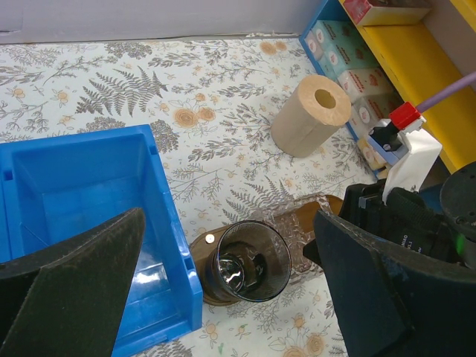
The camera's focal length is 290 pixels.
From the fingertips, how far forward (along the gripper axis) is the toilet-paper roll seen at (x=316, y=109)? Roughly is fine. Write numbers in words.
Thirty centimetres
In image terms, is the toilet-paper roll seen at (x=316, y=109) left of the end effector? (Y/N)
N
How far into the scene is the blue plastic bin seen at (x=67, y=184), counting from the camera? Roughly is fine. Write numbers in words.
Thirty-eight centimetres
